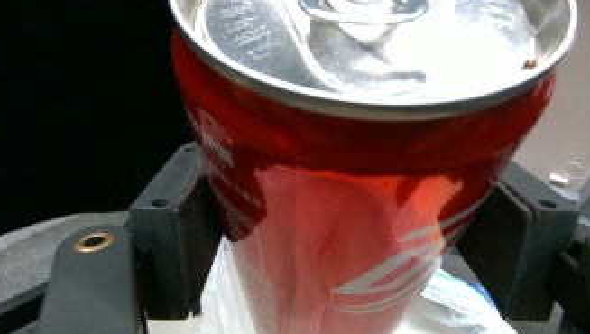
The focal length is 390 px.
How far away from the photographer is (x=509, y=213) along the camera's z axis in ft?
0.254

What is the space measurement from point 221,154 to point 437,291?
0.629 ft

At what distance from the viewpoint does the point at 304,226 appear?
6.5 cm

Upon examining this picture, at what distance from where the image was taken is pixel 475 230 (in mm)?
89

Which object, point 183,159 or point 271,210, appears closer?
point 271,210

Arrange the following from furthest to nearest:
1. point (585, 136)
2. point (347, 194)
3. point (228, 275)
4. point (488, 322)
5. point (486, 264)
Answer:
1. point (228, 275)
2. point (488, 322)
3. point (585, 136)
4. point (486, 264)
5. point (347, 194)

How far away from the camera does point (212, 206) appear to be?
0.088 meters

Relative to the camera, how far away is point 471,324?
207mm

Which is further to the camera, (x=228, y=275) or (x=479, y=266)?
(x=228, y=275)

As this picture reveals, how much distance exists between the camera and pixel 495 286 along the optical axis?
0.082m

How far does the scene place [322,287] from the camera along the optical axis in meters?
0.076

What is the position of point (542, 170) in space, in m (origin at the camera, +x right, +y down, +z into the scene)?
(0.113, 0.002, 0.176)

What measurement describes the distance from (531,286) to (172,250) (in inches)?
2.74

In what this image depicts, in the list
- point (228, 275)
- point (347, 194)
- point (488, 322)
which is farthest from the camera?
point (228, 275)

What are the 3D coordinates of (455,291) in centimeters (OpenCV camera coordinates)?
(8.6, 6.7, 21.1)

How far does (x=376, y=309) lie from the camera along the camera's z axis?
0.082m

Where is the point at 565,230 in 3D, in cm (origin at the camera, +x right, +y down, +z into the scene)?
(5.0, 1.2, 7.2)

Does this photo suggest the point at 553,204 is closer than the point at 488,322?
Yes

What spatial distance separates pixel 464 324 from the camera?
21.1 cm

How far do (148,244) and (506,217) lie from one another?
0.230 feet

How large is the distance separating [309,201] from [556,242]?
49 mm

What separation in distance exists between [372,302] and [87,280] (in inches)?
2.05
